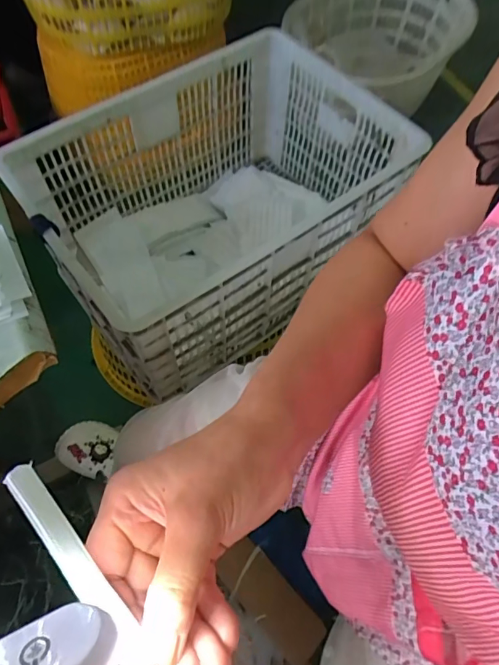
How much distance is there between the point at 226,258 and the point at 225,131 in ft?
1.032

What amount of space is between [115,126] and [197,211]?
0.295 metres

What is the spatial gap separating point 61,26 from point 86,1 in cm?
10.6

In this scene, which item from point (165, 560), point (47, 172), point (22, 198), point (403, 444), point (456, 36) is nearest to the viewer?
point (165, 560)

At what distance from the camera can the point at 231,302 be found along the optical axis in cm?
72.5

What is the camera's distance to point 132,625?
20.3 cm

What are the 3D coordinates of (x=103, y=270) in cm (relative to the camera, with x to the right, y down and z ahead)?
(-29.1, -12.3, 92.8)

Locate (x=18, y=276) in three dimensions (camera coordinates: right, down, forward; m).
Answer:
(-0.226, -0.055, 0.453)

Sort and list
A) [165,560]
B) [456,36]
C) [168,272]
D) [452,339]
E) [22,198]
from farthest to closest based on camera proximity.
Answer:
[456,36], [168,272], [22,198], [452,339], [165,560]

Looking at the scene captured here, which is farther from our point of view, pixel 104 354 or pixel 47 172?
pixel 104 354

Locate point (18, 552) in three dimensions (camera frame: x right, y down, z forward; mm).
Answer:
(-507, 483, 1008)

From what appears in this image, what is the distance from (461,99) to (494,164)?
6.768 feet

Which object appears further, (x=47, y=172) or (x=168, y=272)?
(x=168, y=272)

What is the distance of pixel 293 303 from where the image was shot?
90.1 centimetres

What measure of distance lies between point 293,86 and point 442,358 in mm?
864

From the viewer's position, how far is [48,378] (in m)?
1.077

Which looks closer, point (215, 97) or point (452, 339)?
point (452, 339)

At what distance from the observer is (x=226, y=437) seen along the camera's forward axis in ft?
0.794

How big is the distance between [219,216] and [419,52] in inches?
65.40

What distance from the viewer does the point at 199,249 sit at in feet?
3.226

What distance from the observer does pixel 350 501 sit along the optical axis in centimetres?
42.9

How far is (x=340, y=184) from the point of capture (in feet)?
3.362

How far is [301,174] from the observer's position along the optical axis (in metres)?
1.125
